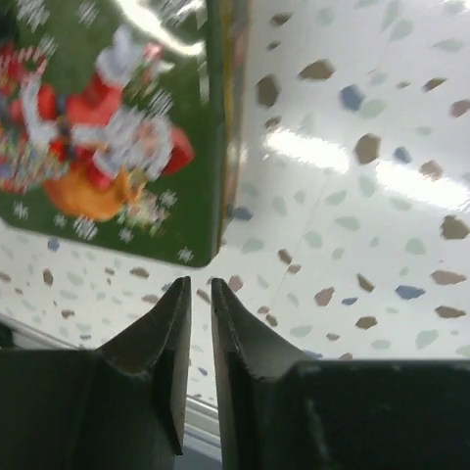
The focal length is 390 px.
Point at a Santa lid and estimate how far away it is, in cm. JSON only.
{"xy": [116, 63], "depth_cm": 18.7}
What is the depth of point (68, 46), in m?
0.19
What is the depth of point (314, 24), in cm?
21.2
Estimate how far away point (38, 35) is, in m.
0.19
